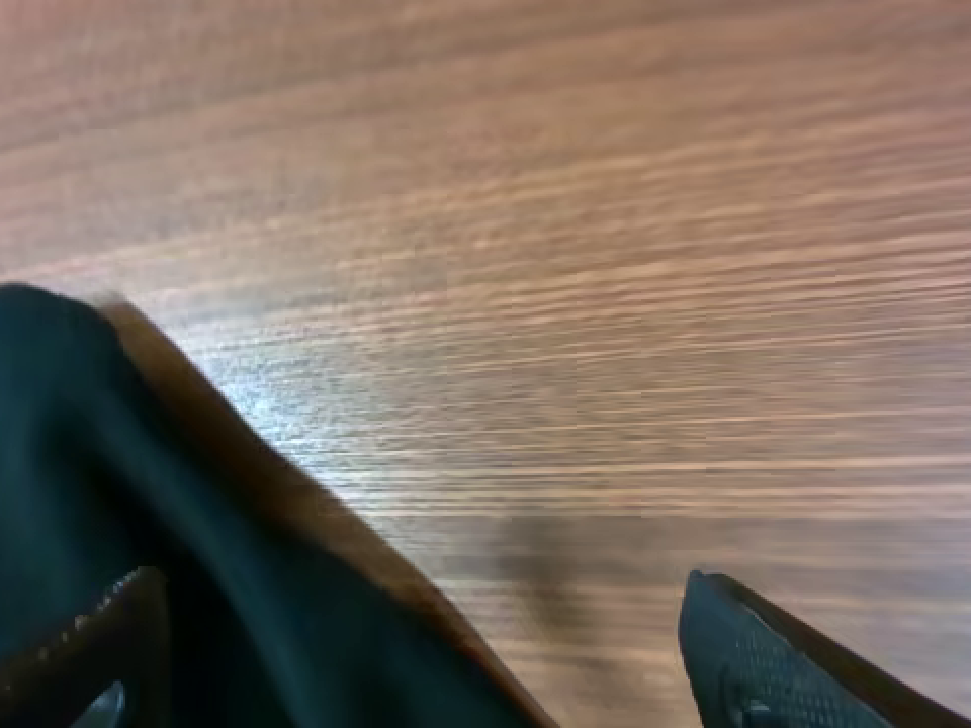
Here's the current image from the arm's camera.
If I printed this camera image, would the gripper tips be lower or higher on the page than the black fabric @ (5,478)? Lower.
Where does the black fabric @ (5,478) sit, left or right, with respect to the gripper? Left.
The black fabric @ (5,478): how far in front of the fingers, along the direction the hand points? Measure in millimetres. 83 mm.
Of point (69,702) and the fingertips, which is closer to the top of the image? The fingertips.
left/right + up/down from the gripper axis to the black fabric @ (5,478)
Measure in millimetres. 126 mm to the left, 37 mm down.
